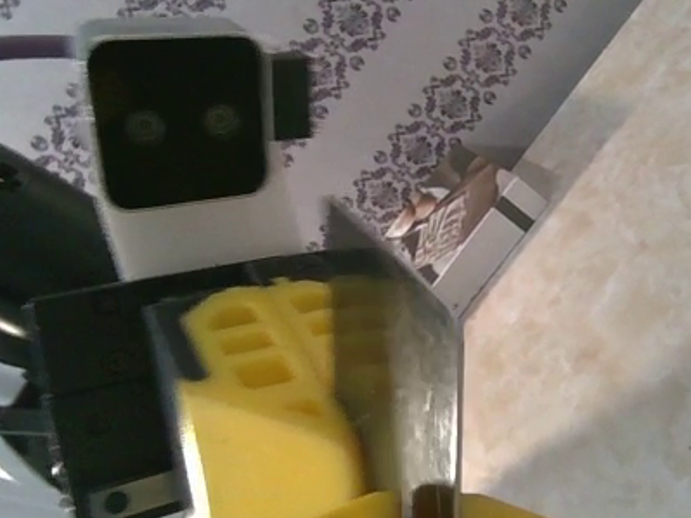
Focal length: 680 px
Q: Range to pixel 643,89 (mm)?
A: About 549 mm.
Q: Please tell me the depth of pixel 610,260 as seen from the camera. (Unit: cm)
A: I'd estimate 46.4 cm.
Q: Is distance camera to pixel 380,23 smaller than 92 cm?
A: yes
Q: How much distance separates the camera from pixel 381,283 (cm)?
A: Pixel 381,283 sits about 8.8 cm away.
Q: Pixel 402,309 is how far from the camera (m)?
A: Roughly 0.081 m.
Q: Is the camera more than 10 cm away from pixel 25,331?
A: yes
